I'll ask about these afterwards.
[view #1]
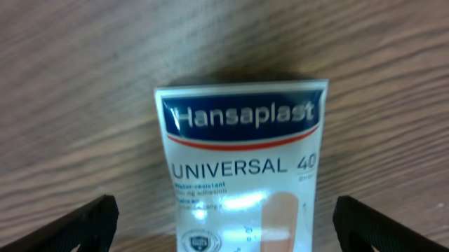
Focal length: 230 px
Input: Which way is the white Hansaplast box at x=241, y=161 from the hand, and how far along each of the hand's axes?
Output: 1 centimeter right, 1 centimeter up, 2 centimeters forward
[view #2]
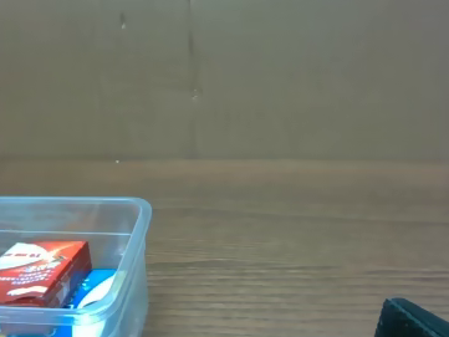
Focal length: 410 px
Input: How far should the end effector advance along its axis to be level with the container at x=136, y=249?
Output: approx. 15 centimeters
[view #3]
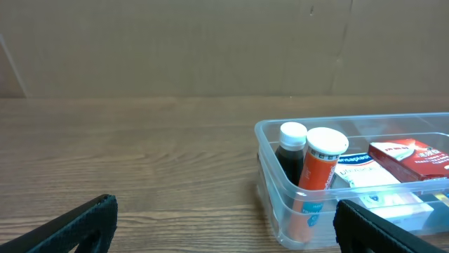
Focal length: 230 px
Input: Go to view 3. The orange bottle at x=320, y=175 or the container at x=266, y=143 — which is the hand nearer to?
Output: the orange bottle
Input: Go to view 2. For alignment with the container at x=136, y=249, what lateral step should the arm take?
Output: 3 centimeters left
